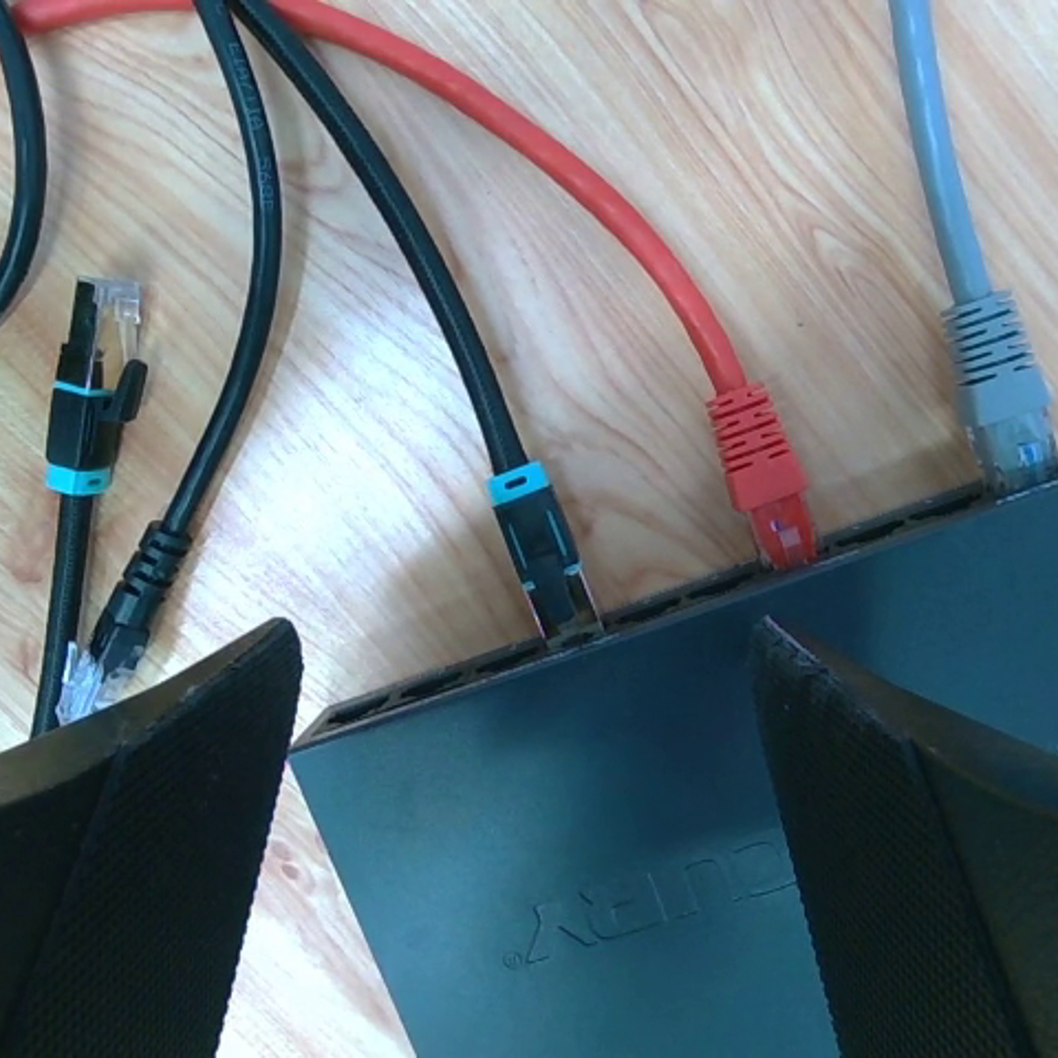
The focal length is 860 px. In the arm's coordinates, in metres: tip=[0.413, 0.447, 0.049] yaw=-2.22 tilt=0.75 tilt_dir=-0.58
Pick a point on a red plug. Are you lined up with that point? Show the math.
Red plug: at (768, 483)
Where the gripper would land if it went straight down: (528, 626)
Gap right in the image ≈ 0.044 m
Gap up in the image ≈ 0.027 m
Image right, in the arm's axes = (cos(yaw), sin(yaw)) = (cos(-2.22), sin(-2.22)) = (-0.605, -0.797)
Image up, in the arm's axes = (-sin(yaw), cos(yaw)) = (0.797, -0.605)
Move = gap right × image right + gap up × image up = 0.044 × (-0.605, -0.797) + 0.027 × (0.797, -0.605) = (-0.005, -0.051) m
New position = tip + move = (0.413, 0.447) + (-0.005, -0.051) = (0.408, 0.396) m
Length of the move = √((-0.005)² + (-0.051)²) = 0.051 m
Lined up (within 0.02 m)? 0.051 ≥ 0.02, so no
